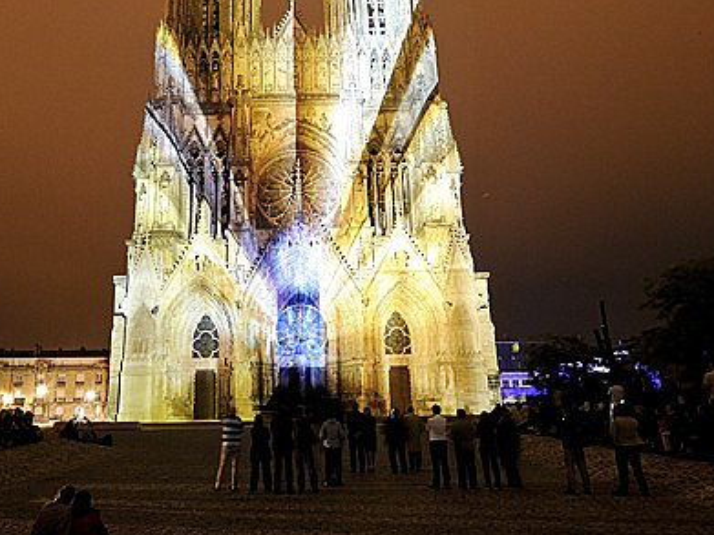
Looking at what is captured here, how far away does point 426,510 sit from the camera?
927 centimetres

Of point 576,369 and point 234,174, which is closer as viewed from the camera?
point 234,174

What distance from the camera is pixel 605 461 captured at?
1516 centimetres

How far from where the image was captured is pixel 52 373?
6386 centimetres

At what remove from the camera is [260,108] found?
40.9 meters

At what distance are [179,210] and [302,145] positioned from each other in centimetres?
1026

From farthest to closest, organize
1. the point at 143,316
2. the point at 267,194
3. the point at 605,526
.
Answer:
the point at 267,194
the point at 143,316
the point at 605,526

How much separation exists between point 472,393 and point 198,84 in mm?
25621

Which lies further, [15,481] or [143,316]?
[143,316]

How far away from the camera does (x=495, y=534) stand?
7636 millimetres

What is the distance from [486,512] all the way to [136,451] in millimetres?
13325

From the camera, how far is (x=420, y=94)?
4107 cm

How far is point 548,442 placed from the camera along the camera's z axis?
19.6 metres

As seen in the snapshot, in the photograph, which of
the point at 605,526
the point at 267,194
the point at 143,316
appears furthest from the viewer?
the point at 267,194

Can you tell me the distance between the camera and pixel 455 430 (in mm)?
11967

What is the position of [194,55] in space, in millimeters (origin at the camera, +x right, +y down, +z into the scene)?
(-10795, -14015, 40307)

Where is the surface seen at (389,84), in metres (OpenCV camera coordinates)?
(2.01, -12.02, 41.71)

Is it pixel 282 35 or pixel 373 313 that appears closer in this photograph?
pixel 373 313

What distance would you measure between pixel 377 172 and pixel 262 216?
7722mm

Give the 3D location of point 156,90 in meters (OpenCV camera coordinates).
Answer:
(-12.75, -11.25, 38.25)

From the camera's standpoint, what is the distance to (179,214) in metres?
35.4

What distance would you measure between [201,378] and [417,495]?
2489cm

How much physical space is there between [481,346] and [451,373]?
9.72 feet
